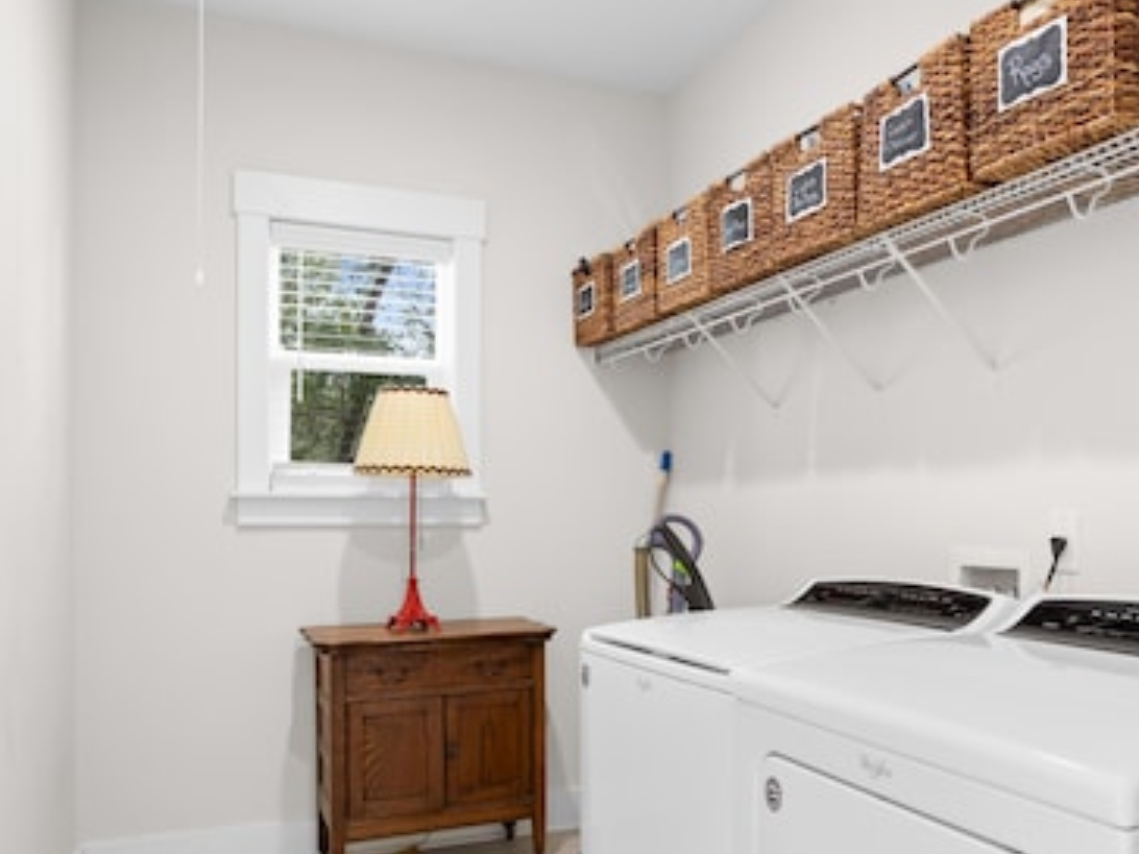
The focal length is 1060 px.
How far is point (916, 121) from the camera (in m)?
1.98
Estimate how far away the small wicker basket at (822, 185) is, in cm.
231.8
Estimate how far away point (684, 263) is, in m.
2.93
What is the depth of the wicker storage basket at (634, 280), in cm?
327.0
